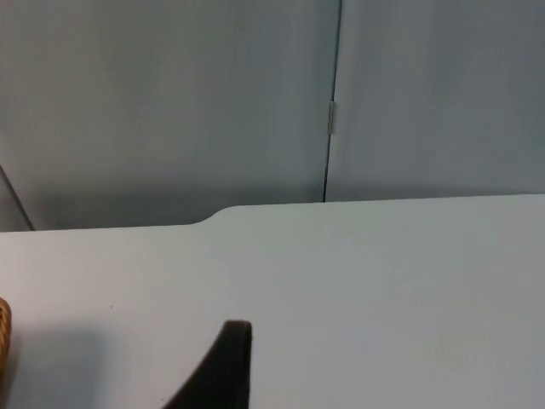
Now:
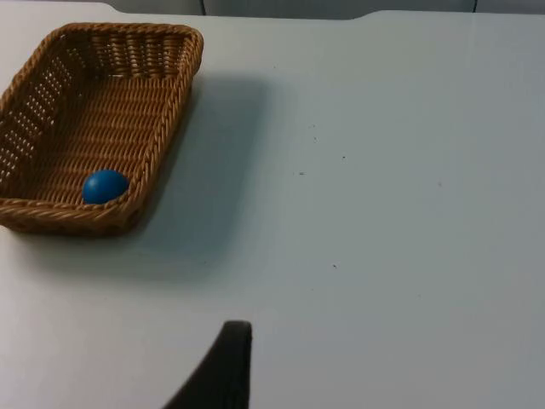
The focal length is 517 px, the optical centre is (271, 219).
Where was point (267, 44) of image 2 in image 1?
[102, 269]
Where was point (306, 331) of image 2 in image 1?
out of view
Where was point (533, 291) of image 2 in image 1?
out of view
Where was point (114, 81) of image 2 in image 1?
out of view
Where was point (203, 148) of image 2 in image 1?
out of view
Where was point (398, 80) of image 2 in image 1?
[253, 311]
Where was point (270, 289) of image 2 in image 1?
out of view
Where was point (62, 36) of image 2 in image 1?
out of view
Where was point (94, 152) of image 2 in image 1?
out of view
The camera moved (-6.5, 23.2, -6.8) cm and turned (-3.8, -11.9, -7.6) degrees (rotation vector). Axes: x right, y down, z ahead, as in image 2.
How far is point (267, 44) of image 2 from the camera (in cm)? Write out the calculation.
In image 1: (102, 269)
Lens distortion: small
Without the rotation = (102, 269) rotated by (3.8, 11.9, 7.6) degrees = (212, 218)
Disparity in y = 218 - 44 = 174 px
Pixels from centre = 218 - 219 = -1 px
Depth = (focal length * move down - pixels from centre * move ahead) / disparity = (517 * 23.2 - (-1) * (-6.8)) / 174 = (11994.4 - 6.8) / 174 = 11987.6 / 174 = 68.9 cm
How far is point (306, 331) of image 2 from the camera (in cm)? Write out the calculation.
In image 1: out of view, so can't triangulate
Estimated depth: about 41.6 cm
